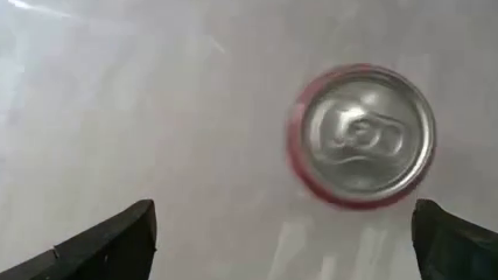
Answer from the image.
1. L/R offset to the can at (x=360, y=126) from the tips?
68 millimetres to the right.
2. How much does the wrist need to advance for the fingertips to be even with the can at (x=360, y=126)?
166 millimetres.
